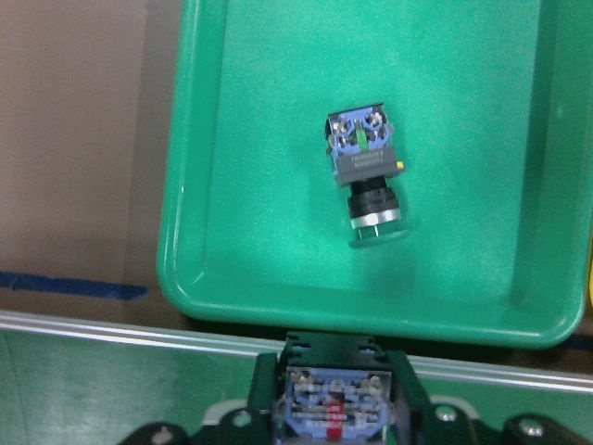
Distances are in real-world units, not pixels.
Length of the straight line joining the point at <540, 191> and the point at <182, 335>? Answer in a sentence.
They're about 9.2 inches apart.

What distance is there between the point at <535, 304> and the point at <415, 386>? Answer in a sentence.
I'd say 7.1 inches.

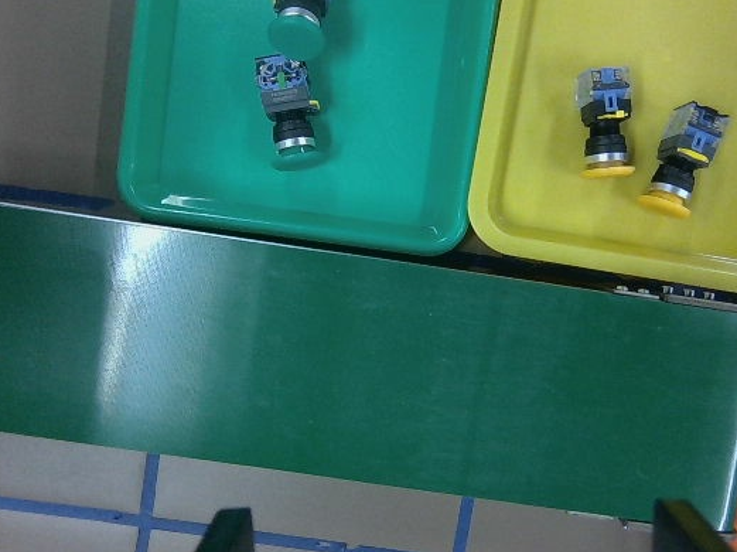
Length of the straight line joining the point at <30, 116> and the point at <662, 19>? Answer in a sentence.
They're about 18.9 inches apart.

What distance is there between the point at <125, 57> and the point at <331, 395>? Answer in a sentence.
I'd say 11.6 inches.

